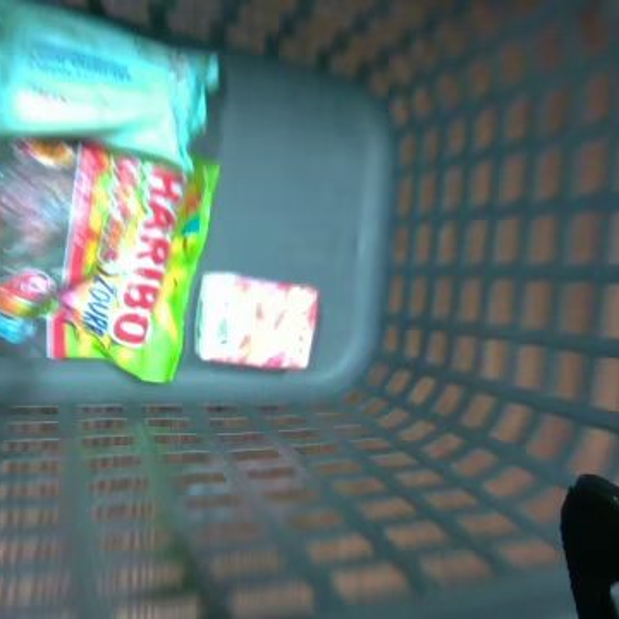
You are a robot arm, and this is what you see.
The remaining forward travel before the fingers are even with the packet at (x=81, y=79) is 247 mm.
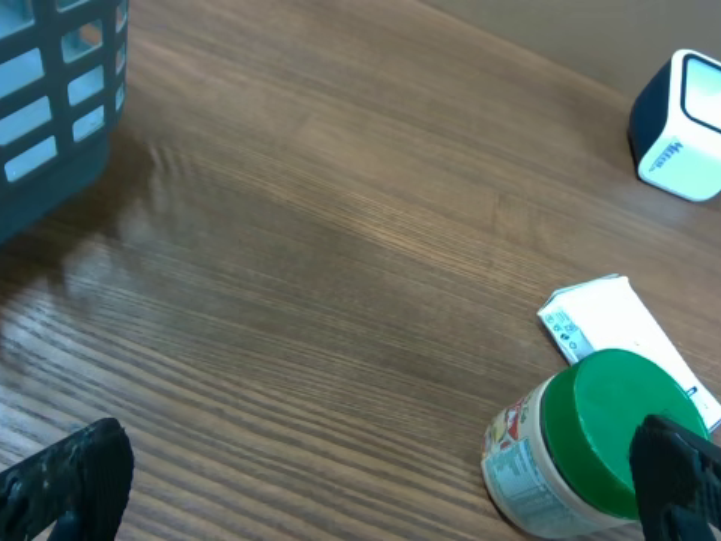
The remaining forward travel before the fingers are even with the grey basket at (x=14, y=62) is 120 mm.
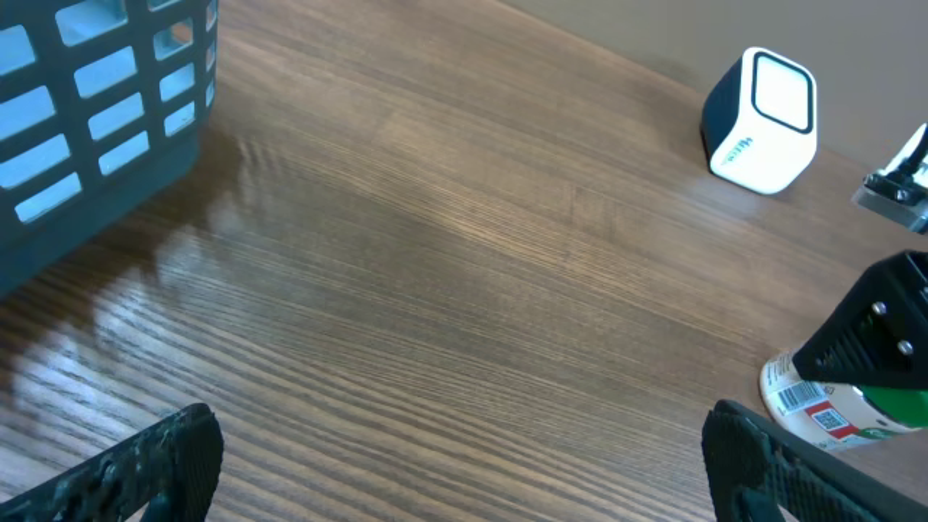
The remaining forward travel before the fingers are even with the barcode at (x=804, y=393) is 157 mm.
